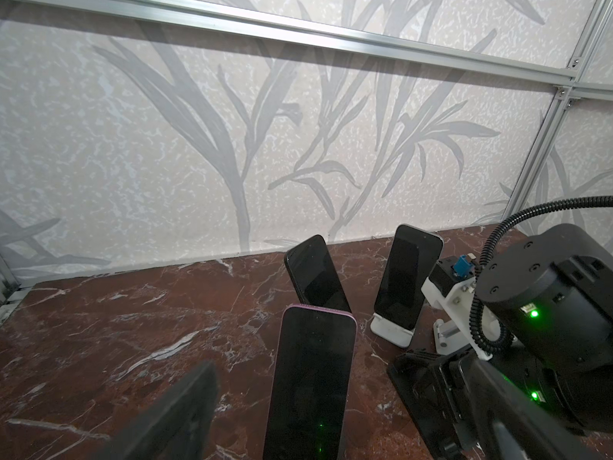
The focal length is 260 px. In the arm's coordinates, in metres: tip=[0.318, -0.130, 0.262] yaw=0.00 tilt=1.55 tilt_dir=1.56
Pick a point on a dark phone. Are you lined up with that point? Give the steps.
Dark phone: pixel (418, 245)
Where the gripper would land if lowered vertically: below the picture
Offset right in the picture: about 0.123 m
Offset up in the picture: about 0.265 m
Picture right, in the arm's axes = (cos(yaw), sin(yaw)) = (cos(0.00), sin(0.00)) = (1.000, 0.000)
Picture up, in the arm's axes = (-sin(yaw), cos(yaw)) = (0.000, 1.000)
Move = offset right * picture right + offset up * picture up = 0.123 * (1.000, 0.000) + 0.265 * (0.000, 1.000) = (0.123, 0.265) m
Goal = tip + move = (0.318, -0.130) + (0.123, 0.265) = (0.441, 0.135) m
Distance to move = sqrt(0.123^2 + 0.265^2) = 0.292 m
Lined up (within 0.02 m)? 0.292 >= 0.02, so no
